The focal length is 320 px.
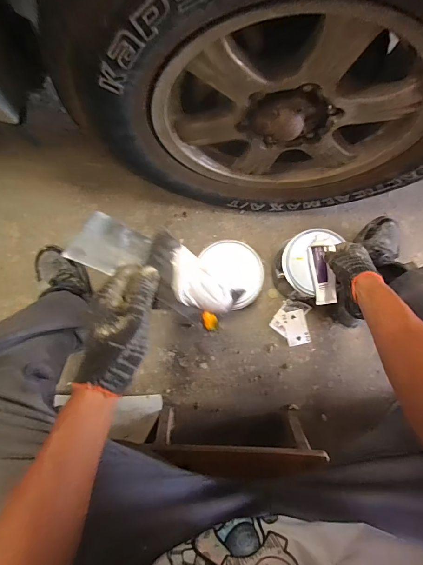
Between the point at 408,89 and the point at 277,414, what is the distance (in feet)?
2.225

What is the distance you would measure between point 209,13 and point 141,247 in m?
0.246

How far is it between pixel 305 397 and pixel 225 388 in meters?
0.194

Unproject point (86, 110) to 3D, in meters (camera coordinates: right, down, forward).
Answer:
(-0.172, -0.240, 0.450)

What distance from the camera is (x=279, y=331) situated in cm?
79.3

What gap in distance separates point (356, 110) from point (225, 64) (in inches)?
8.63

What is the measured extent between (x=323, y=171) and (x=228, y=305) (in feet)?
1.408

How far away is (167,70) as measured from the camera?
1.295ft

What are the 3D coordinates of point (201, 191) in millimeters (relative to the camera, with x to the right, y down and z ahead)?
(-19, -203, 716)

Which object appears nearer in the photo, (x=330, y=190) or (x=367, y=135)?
(x=367, y=135)

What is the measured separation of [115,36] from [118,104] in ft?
0.377

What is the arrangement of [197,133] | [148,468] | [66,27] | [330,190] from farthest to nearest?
[330,190] > [197,133] > [148,468] > [66,27]

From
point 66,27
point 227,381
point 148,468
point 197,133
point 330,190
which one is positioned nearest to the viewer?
point 66,27

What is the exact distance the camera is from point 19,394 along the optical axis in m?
0.367

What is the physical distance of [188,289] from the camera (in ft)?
1.181

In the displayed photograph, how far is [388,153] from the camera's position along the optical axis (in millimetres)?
565

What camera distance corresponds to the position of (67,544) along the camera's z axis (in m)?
0.287

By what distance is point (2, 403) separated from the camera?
1.140 ft

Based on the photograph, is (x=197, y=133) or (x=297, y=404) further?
(x=297, y=404)

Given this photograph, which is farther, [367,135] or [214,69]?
[367,135]

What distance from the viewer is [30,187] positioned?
827 millimetres

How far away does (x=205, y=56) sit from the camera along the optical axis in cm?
38.1

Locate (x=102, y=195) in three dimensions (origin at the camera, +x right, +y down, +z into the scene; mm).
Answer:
(-277, -225, 834)
